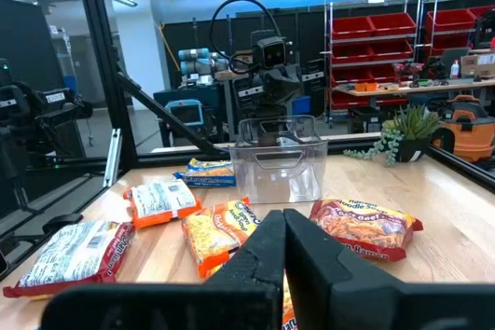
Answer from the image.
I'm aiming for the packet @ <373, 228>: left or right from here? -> Right.
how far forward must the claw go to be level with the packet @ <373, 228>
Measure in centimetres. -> 21.3 centimetres.
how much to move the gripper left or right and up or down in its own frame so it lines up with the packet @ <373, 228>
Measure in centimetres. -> Right 13.3 centimetres, then down 13.5 centimetres.
